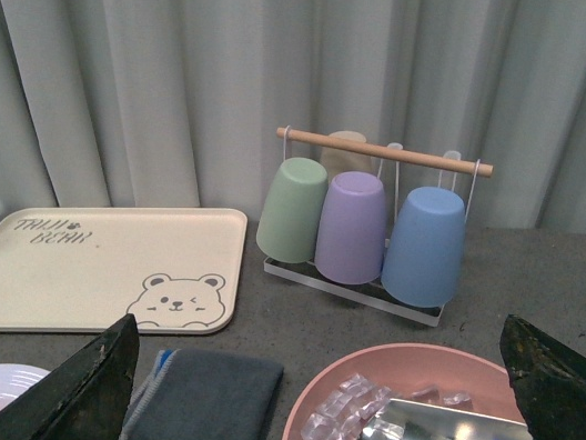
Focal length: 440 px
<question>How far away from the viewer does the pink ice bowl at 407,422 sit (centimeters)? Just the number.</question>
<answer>31.4</answer>
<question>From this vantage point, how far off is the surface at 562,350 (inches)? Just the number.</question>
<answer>3.4</answer>
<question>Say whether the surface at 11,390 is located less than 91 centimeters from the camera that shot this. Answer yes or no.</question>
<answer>yes</answer>
